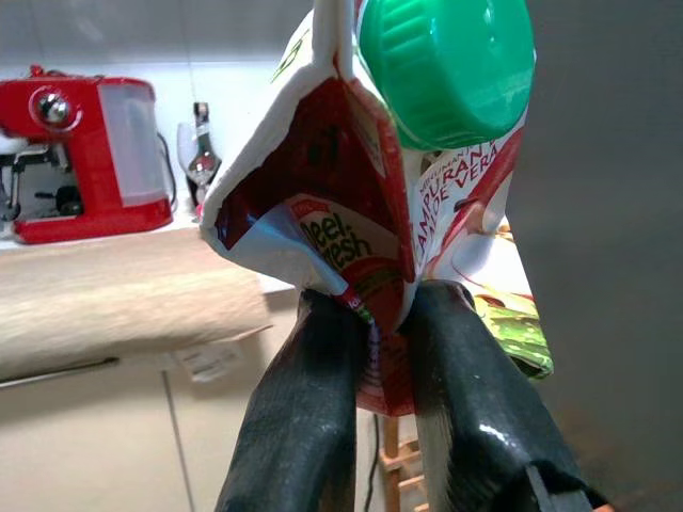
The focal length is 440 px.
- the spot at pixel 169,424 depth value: 61.1 centimetres
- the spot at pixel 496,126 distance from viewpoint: 6.8 centimetres
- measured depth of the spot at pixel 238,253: 7.3 centimetres
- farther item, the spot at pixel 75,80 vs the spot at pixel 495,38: the spot at pixel 75,80
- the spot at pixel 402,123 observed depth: 6.7 centimetres
